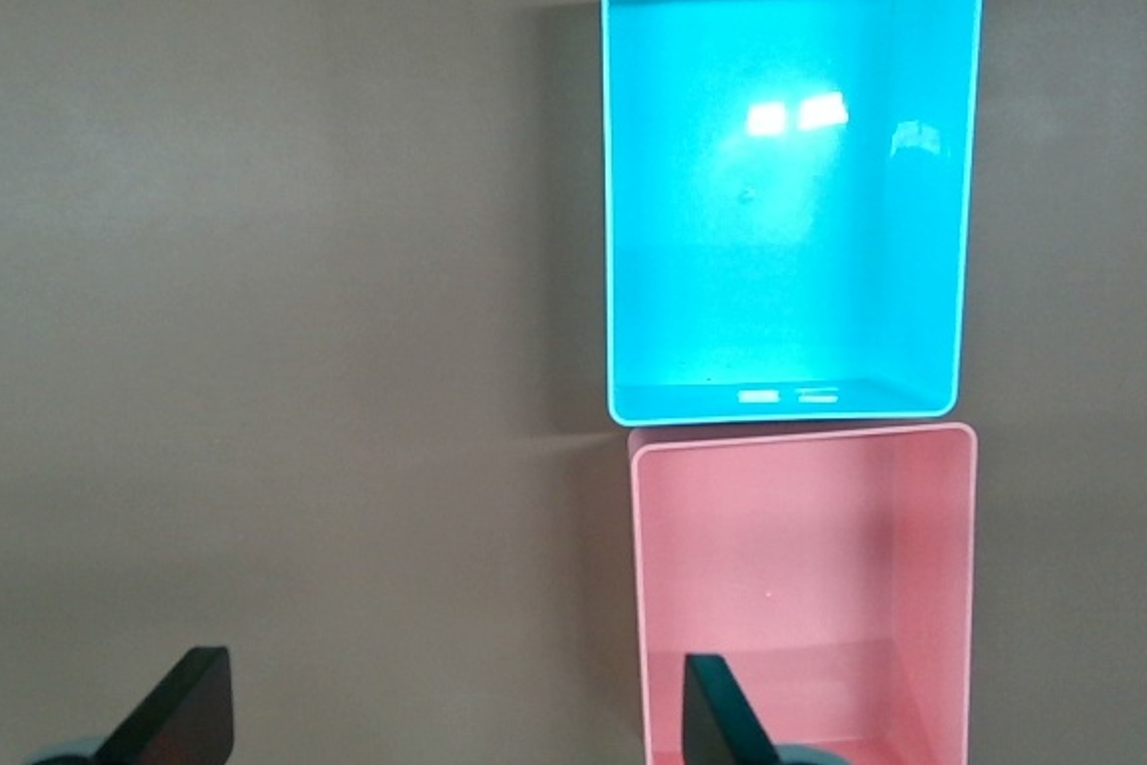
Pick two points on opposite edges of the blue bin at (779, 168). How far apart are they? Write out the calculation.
Real span ≈ 25.1 cm
Edge pixels: (604, 174), (971, 168)
Apparent span = √((971 - 604)² + (174 - 168)²) = 367 px
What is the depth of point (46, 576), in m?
0.664
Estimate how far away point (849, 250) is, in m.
0.606
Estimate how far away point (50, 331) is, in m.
0.631
